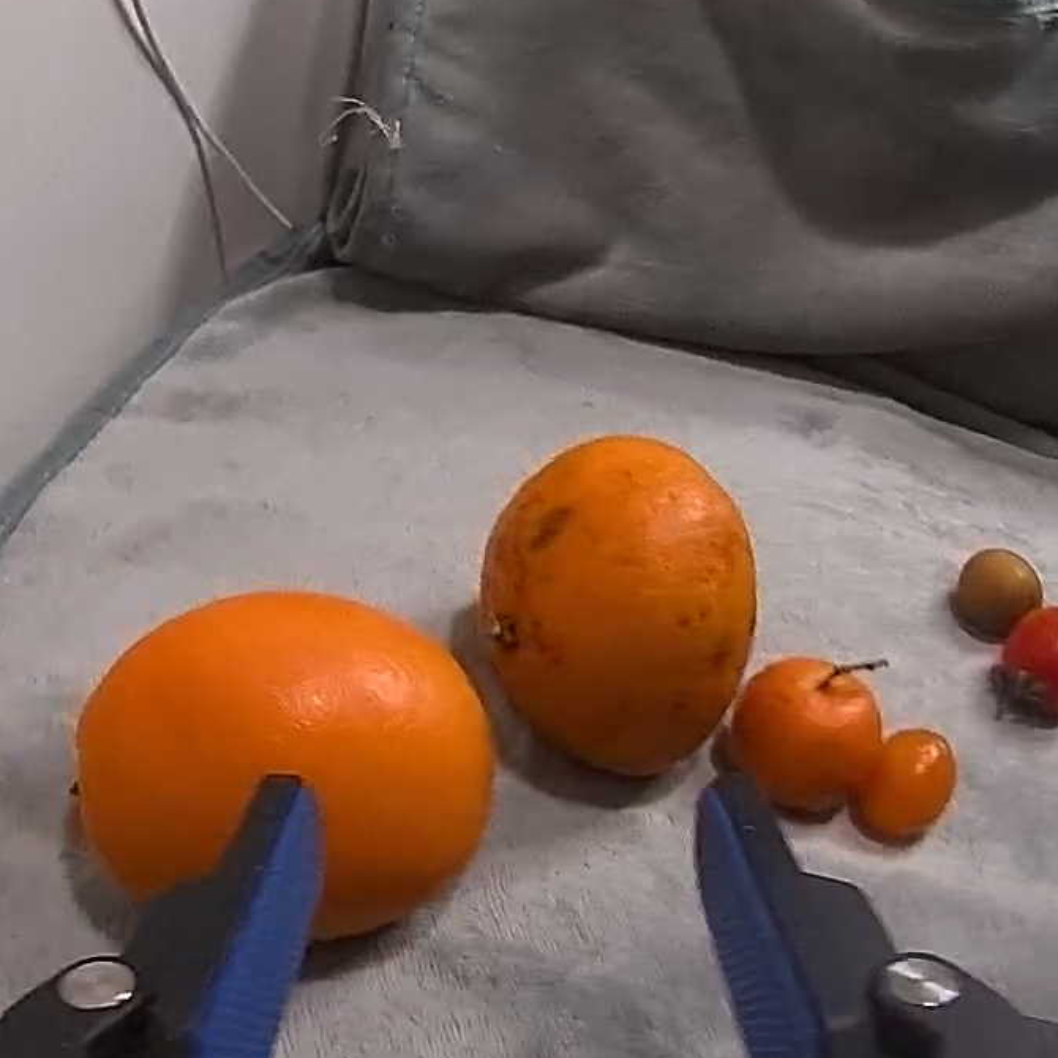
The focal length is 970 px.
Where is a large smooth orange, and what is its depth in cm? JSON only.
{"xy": [332, 694], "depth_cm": 15.5}
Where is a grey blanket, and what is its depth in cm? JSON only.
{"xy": [665, 87], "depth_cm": 34.5}
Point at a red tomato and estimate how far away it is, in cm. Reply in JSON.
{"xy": [1050, 657], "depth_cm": 24.7}
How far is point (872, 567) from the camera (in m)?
0.298
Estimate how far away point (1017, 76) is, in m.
0.301
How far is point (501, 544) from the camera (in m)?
0.212
